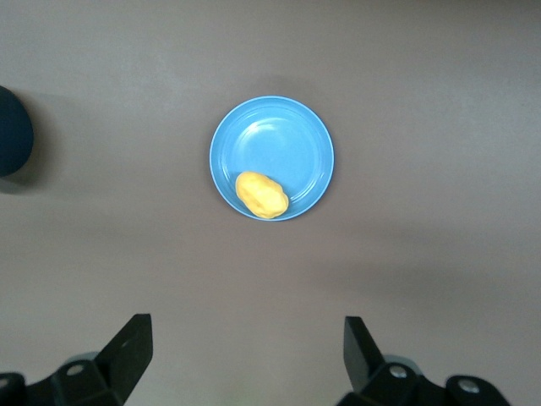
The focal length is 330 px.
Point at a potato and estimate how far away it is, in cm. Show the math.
Pixel: (260, 194)
Edge pixels: (240, 173), (282, 214)
Span in pixels = sqrt((282 - 240)^2 + (214 - 173)^2) = 59 px
Actual span: about 9.2 cm
Distance from the camera = focal length * actual span / span in pixels = 330 * 9.2 / 59 = 51.5 cm
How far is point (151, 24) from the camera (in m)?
0.521
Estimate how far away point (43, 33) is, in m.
0.533
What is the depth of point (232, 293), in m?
0.594
